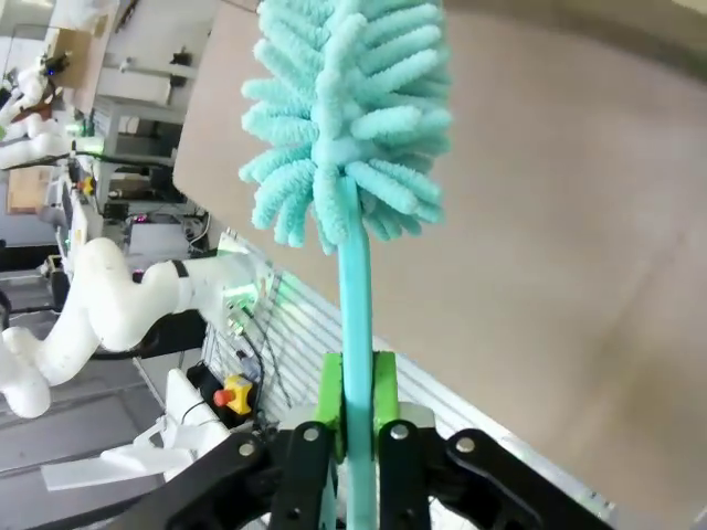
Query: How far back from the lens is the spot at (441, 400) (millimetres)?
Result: About 637 mm.
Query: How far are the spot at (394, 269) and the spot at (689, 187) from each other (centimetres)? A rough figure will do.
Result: About 37 cm.
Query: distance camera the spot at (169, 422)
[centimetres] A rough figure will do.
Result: About 108 cm.
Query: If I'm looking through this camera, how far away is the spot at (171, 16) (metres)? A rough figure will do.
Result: About 2.70 m.
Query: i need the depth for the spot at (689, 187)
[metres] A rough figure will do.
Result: About 0.28 m.
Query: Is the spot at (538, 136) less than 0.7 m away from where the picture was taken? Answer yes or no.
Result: Yes.
